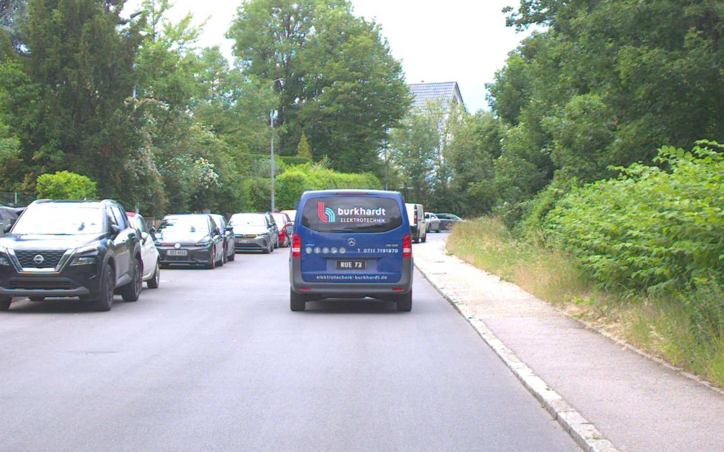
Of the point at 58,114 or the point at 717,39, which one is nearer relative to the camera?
the point at 717,39

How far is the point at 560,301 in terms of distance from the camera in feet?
92.4

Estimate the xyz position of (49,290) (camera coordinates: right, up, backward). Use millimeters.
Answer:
(-4656, -949, -26009)

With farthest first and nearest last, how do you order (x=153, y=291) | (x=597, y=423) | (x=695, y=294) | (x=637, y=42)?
(x=637, y=42) > (x=153, y=291) > (x=695, y=294) > (x=597, y=423)

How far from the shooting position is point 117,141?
48263 mm

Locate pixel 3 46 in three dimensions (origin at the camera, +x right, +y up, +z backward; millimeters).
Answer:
(-12316, 6138, -60019)

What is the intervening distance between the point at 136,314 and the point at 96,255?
1058 mm

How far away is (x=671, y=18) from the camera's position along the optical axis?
35.8 m

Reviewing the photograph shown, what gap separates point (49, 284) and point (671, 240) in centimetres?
1083

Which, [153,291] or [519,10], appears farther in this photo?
[519,10]

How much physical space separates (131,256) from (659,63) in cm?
1301

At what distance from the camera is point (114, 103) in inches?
1974

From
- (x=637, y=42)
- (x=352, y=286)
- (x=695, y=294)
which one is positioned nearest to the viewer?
(x=695, y=294)

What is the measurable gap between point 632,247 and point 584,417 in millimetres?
8086

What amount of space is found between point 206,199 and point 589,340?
56.5 metres

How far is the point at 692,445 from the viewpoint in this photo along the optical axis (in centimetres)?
1114

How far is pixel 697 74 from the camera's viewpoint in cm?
3447

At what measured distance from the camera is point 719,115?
35990 mm

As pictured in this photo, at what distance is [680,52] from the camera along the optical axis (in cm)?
3510

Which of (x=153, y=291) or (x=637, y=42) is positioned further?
(x=637, y=42)

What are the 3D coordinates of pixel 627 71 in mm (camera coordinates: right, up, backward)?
(5856, 3396, -38822)

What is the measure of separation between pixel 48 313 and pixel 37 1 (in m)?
35.9

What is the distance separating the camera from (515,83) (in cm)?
7067
